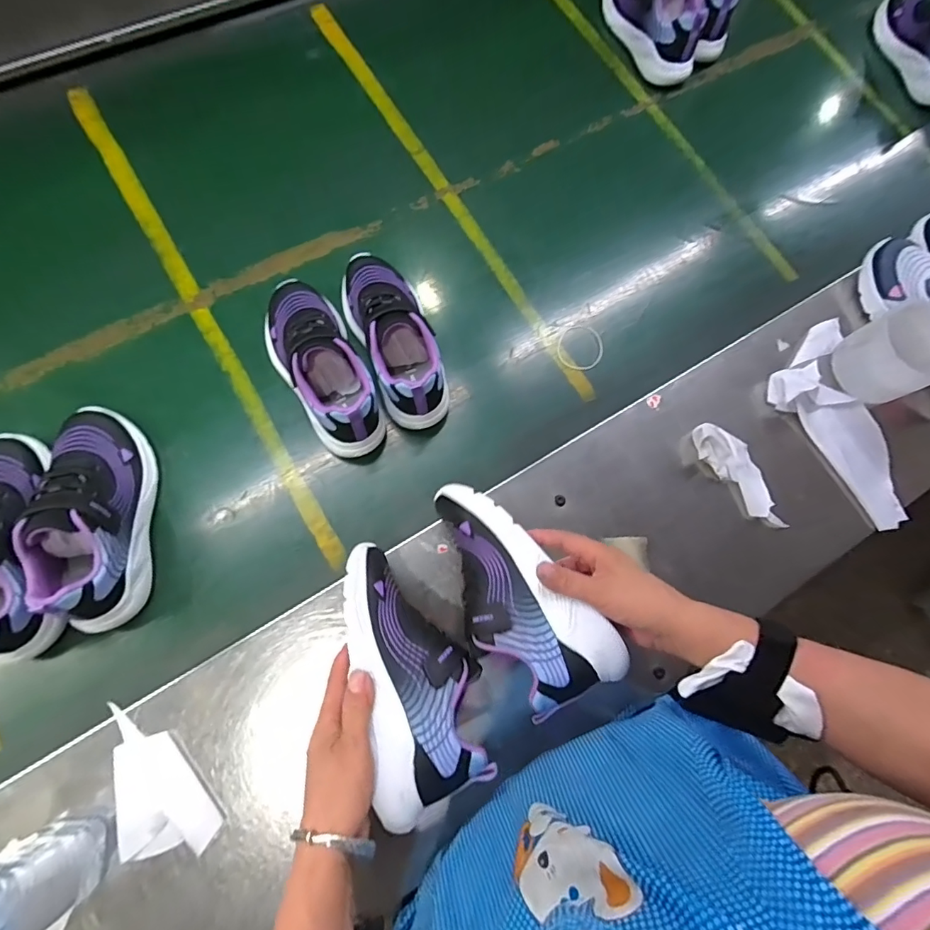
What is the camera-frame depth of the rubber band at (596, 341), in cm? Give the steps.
Opposite edges: (554, 347), (604, 347)
True size across the view ≈ 6.3 cm
Size in pixels = 604 - 554 = 50 px
Focal length ≈ 490 px
Depth = focal length · true size / size in pixels = 490 · 6.3 / 50 = 61.7 cm
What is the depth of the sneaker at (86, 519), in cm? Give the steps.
Opposite edges: (94, 406), (81, 632)
True size across the view ≈ 21.9 cm
Size in pixels = √((94 - 81)² + (632 - 406)²) = 226 px
Depth = focal length · true size / size in pixels = 490 · 21.9 / 226 = 47.5 cm
